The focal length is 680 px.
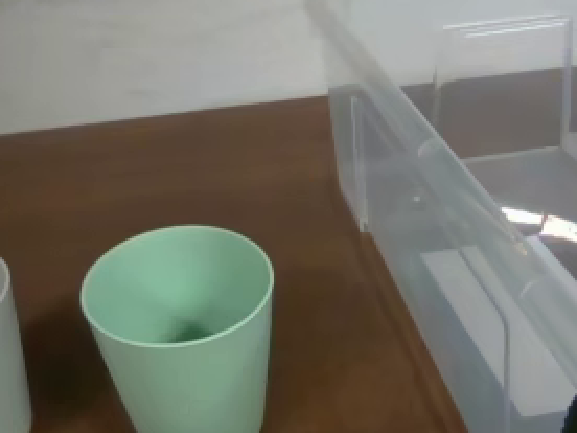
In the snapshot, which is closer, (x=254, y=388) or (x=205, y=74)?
(x=254, y=388)

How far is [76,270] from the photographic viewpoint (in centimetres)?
42.1

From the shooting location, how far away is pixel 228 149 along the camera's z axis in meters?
0.55

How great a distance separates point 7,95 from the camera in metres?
0.59

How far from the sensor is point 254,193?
0.49 meters

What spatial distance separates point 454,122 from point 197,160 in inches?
7.96

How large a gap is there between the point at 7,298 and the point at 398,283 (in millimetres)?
211

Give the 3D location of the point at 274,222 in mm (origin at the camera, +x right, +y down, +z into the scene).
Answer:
(-10, 4, 456)

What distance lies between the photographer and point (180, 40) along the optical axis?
1.942 feet

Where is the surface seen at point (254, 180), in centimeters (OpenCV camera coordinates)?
(-2.7, -2.7, 50.5)

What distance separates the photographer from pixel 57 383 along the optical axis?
340mm

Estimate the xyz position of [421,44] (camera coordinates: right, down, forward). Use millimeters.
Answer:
(81, -106, 422)

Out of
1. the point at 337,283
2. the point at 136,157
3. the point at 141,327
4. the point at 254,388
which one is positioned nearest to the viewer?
the point at 254,388

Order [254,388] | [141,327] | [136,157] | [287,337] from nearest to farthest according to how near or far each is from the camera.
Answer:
[254,388] → [141,327] → [287,337] → [136,157]

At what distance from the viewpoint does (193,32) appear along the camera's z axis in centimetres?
58.9

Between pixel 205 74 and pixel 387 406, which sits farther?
pixel 205 74

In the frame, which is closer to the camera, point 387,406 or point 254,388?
point 254,388

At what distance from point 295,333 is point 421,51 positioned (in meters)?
0.19

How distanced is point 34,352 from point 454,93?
0.30 m

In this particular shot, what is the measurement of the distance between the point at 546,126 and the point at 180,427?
329mm

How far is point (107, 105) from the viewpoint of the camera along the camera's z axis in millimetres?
613

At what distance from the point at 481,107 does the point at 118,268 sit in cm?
27.5

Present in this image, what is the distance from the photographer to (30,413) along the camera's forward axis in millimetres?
309
